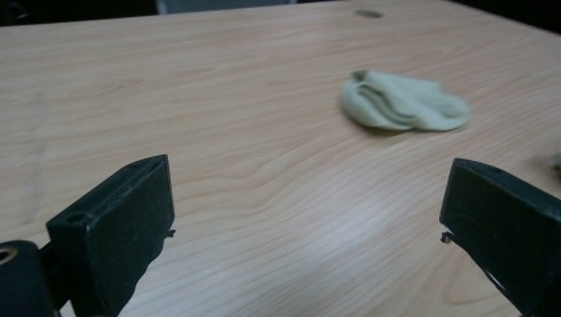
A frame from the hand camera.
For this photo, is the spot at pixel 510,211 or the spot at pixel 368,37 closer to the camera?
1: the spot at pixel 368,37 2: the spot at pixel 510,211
2
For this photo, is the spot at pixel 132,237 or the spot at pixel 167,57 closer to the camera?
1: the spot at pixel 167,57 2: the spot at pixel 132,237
2
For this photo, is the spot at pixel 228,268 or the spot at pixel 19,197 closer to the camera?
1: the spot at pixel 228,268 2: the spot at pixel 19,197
1
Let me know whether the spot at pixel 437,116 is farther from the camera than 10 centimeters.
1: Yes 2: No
1
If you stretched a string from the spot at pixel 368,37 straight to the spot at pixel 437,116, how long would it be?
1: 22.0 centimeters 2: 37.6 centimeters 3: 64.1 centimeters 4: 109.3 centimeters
1
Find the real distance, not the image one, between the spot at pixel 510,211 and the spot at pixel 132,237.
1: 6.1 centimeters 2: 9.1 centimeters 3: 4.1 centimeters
2
